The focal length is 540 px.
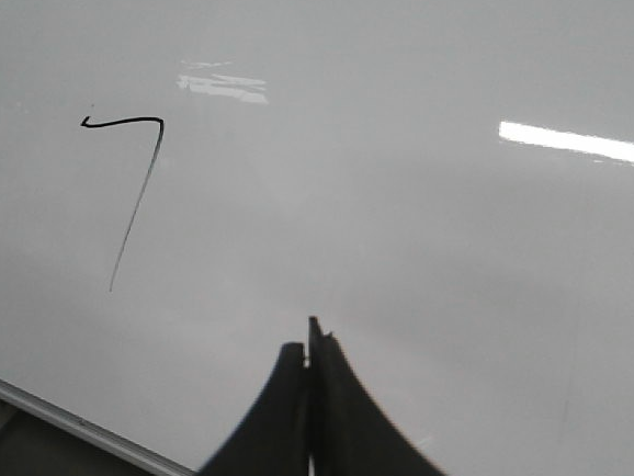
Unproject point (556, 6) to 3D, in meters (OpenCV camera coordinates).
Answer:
(0.132, -0.128, 0.303)

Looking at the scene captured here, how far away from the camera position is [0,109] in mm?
470

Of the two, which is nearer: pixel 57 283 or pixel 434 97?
pixel 434 97

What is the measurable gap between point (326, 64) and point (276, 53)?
3.8 centimetres

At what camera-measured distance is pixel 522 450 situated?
1.089 feet

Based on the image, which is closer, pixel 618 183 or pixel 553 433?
pixel 618 183

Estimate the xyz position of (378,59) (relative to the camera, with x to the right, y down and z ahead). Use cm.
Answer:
(3.9, -11.2, 34.0)

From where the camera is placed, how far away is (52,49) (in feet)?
1.455

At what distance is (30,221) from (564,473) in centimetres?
45.5

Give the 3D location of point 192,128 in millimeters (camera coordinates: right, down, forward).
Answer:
(-93, -82, 403)

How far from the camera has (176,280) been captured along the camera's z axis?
42.3 cm

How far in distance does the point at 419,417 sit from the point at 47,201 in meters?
0.354

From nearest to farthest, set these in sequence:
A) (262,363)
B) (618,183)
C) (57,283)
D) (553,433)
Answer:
1. (618,183)
2. (553,433)
3. (262,363)
4. (57,283)

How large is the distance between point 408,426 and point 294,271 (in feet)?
0.416

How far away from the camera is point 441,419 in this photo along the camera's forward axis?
349 mm

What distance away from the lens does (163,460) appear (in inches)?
17.46

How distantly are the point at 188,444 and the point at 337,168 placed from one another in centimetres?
25.4

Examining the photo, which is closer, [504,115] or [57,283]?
[504,115]

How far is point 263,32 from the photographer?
0.370 metres

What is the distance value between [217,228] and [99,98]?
0.493 ft

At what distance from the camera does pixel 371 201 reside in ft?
1.150

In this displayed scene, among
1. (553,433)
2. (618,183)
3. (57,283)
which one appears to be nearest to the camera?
(618,183)

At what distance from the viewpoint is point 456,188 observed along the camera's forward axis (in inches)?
12.97
